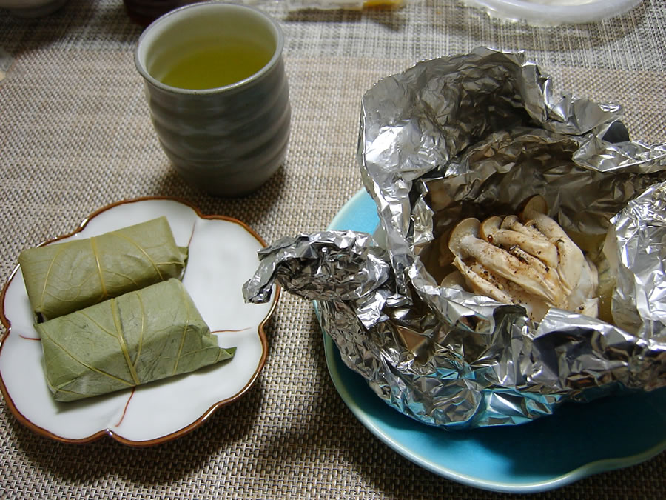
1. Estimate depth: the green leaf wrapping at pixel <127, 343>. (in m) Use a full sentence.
The distance between the lens and the green leaf wrapping at pixel <127, 343> is 0.339 m.
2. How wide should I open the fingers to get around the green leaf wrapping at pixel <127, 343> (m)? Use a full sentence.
Side to side, the width of the green leaf wrapping at pixel <127, 343> is about 0.037 m.
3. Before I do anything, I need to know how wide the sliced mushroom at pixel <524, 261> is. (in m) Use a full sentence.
The real width of the sliced mushroom at pixel <524, 261> is roughly 0.045 m.
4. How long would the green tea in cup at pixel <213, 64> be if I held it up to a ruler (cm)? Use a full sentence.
The real-world length of the green tea in cup at pixel <213, 64> comes to approximately 6.0 cm.
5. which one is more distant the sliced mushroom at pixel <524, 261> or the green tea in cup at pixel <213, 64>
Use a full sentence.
Of the sliced mushroom at pixel <524, 261> and the green tea in cup at pixel <213, 64>, the one farther from the camera is the green tea in cup.
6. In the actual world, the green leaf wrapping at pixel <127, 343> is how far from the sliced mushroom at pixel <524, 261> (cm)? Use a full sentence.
The Euclidean distance from the green leaf wrapping at pixel <127, 343> to the sliced mushroom at pixel <524, 261> measures 16.9 cm.
